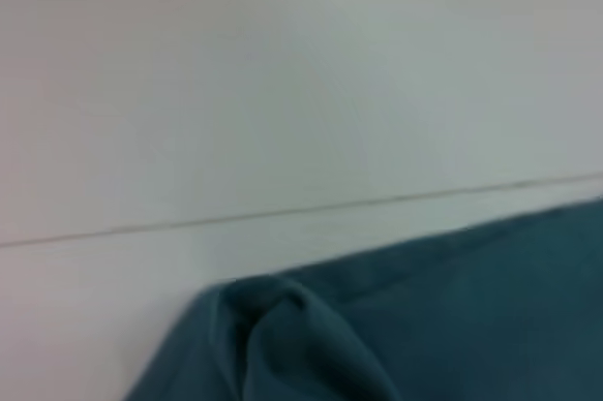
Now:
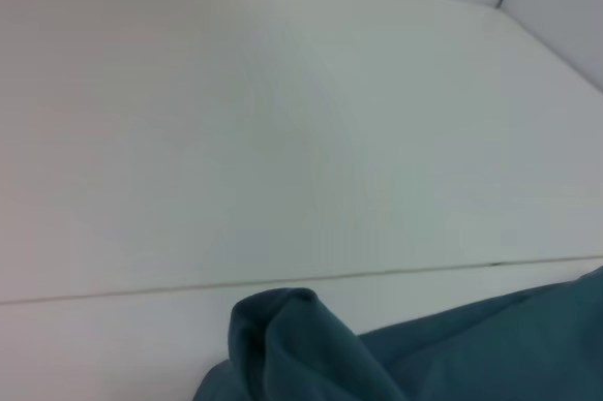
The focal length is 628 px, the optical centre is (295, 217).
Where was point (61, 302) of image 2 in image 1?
[31, 252]
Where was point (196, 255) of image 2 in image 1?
[186, 195]
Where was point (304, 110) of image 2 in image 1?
[302, 37]
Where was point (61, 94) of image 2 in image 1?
[27, 28]
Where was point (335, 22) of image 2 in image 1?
out of view
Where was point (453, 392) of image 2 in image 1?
[487, 330]
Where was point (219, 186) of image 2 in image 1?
[210, 120]
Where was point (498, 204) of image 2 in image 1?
[522, 127]
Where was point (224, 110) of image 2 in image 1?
[213, 39]
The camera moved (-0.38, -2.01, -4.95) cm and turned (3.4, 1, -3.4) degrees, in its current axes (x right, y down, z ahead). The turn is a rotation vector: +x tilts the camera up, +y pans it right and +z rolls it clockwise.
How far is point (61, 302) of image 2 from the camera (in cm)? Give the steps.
Match in image 1: (31, 252)
Lens distortion: small
Without the rotation = (31, 252) rotated by (-3.4, -1, 3.4) degrees = (14, 274)
Shift in x = 14 - 61 = -47 px
Pixels from centre = 14 - 295 = -281 px
Depth = (focal length · move right - pixels from centre · move ahead) / shift = (628 · (-0.38) - (-281) · (-4.95)) / (-47) = (-238.64 - 1390.95) / (-47) = -1629.59 / (-47) = 34.7 cm
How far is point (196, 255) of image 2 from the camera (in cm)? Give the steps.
Match in image 1: (186, 195)
Lens distortion: small
Without the rotation = (186, 195) rotated by (-3.4, -1, 3.4) degrees = (175, 225)
Shift in y = 225 - 255 = -30 px
Pixels from centre = 225 - 217 = 8 px
Depth = (focal length · move down - pixels from centre · move ahead) / shift = (628 · (-2.01) - 8 · (-4.95)) / (-30) = (-1262.28 - (-39.6)) / (-30) = -1222.68 / (-30) = 40.8 cm
